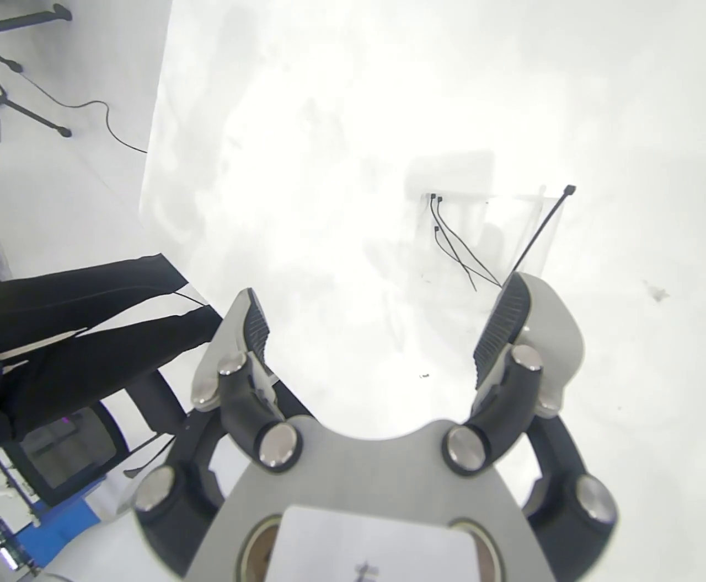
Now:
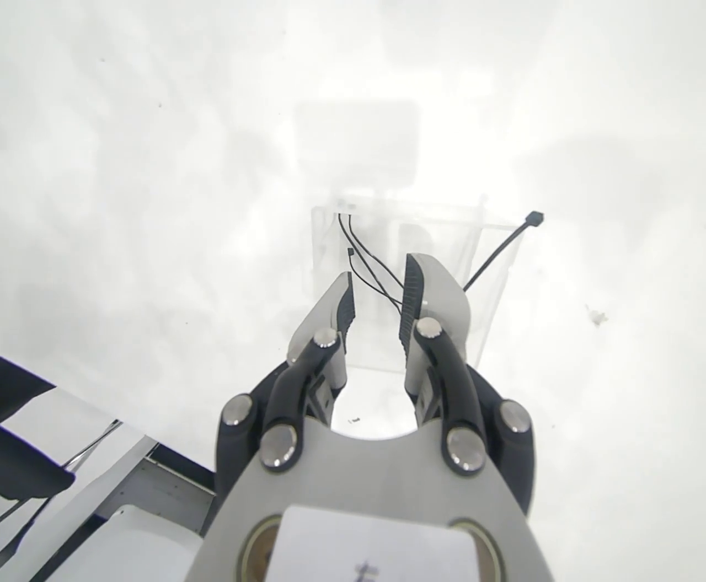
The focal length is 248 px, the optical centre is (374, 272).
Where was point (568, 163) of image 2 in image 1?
[617, 159]
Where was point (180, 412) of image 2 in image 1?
[296, 349]
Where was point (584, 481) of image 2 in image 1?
[656, 481]
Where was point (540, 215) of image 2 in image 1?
[574, 187]
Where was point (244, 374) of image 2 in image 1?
[345, 322]
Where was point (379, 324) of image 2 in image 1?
[450, 287]
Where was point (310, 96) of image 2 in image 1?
[421, 126]
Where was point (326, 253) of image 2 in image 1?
[418, 231]
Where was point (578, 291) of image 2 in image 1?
[634, 267]
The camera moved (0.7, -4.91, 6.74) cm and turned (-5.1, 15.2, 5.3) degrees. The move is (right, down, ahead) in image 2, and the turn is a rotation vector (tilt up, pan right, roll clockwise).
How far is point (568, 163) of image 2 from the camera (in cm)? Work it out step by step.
In image 1: (617, 159)
Lens distortion: small
With the camera's turn undone = (617, 159) rotated by (5.1, -15.2, -5.3) degrees = (510, 139)
Shift in x = 510 - 568 = -58 px
Pixels from centre = 510 - 374 = 136 px
Depth = (focal length * move right - pixels from centre * move ahead) / shift = (248 * 0.7 - 136 * 6.74) / (-58) = (173.6 - 916.64) / (-58) = -743.04 / (-58) = 12.8 cm
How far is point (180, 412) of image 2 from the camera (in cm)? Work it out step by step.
In image 1: (296, 349)
Lens distortion: small
With the camera's turn undone = (296, 349) rotated by (5.1, -15.2, -5.3) degrees = (226, 344)
Shift in y = 344 - 412 = -68 px
Pixels from centre = 344 - 272 = 72 px
Depth = (focal length * move down - pixels from centre * move ahead) / shift = (248 * (-4.91) - 72 * 6.74) / (-68) = (-1217.68 - 485.28) / (-68) = -1702.96 / (-68) = 25.0 cm
